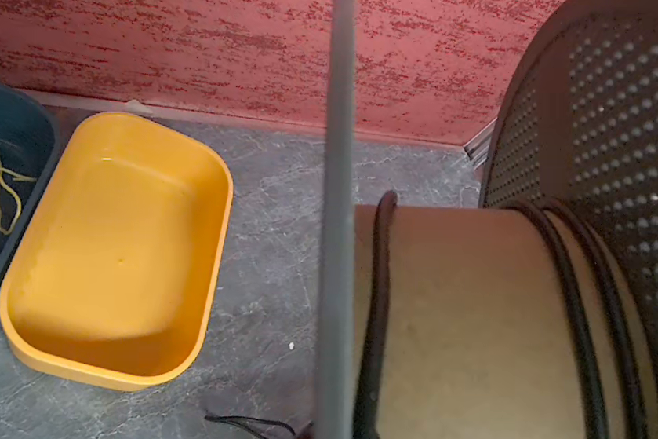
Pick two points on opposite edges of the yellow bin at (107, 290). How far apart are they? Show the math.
Physical size ≈ 25.0 cm
Edges: (85, 382), (150, 122)
Size in the image = √((150 - 85)² + (382 - 122)²) = 268 px
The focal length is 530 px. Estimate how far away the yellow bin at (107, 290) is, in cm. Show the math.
Depth = focal length · physical size / size in the image = 530 · 25.0 / 268 = 49.4 cm
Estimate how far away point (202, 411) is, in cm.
49.9
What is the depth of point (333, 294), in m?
0.073
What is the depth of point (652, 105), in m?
0.112
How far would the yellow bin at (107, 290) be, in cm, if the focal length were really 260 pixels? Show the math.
Depth = focal length · physical size / size in the image = 260 · 25.0 / 268 = 24.3 cm
